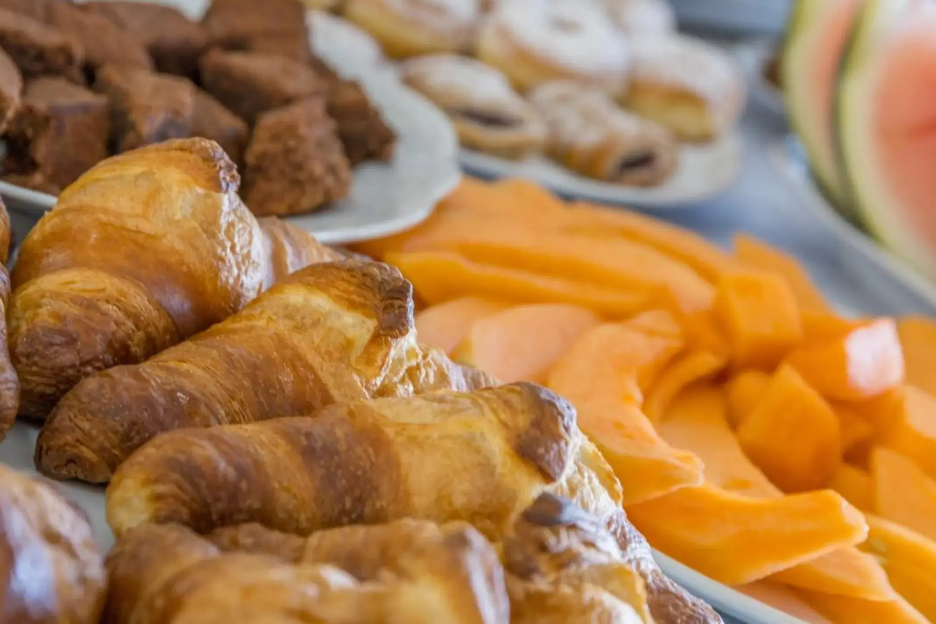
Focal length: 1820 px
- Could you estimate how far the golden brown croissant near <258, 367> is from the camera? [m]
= 0.419
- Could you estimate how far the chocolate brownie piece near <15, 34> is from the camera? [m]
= 0.555
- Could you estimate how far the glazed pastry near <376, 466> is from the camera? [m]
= 0.392
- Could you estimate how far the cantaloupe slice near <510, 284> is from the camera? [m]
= 0.582
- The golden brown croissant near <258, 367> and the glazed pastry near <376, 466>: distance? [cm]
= 4.3
